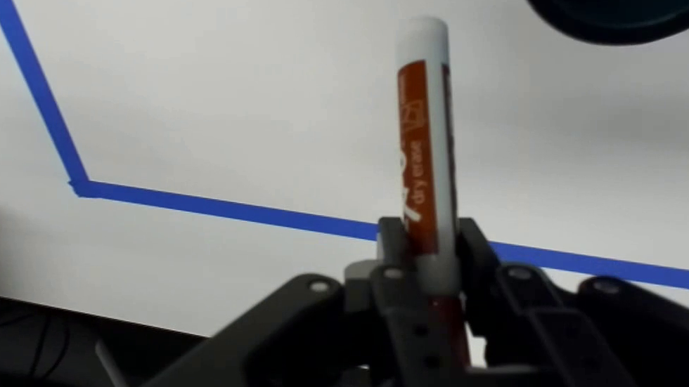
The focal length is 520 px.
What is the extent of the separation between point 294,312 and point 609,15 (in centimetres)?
22.8

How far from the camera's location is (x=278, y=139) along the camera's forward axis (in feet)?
1.45

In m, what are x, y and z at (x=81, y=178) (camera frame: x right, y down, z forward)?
(-0.275, -0.015, 0.531)

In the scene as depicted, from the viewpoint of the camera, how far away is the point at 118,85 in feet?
1.43

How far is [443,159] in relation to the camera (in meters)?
0.15

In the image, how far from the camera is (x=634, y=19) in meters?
0.25

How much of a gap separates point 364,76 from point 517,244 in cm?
20.7

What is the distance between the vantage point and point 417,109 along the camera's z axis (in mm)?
157

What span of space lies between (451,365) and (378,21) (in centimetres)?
30.1

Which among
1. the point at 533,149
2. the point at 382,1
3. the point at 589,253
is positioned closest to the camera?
the point at 382,1

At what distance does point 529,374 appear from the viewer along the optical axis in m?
0.10

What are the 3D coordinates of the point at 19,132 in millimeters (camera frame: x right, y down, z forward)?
(-323, -61, 504)

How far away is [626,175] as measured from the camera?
1.290 ft

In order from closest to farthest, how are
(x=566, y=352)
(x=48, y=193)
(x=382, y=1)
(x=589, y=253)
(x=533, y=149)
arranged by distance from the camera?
(x=566, y=352)
(x=382, y=1)
(x=533, y=149)
(x=589, y=253)
(x=48, y=193)

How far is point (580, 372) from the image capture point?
3.43 inches

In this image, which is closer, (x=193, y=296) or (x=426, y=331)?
(x=426, y=331)

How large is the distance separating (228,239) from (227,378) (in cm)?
47.2

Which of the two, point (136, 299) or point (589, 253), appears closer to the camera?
point (589, 253)

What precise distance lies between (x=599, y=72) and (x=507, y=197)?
0.404 ft

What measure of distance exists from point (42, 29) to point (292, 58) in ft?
0.69

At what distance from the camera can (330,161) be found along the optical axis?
44.6cm

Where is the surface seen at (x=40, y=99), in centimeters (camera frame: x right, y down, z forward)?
(-28.0, -8.7, 46.7)
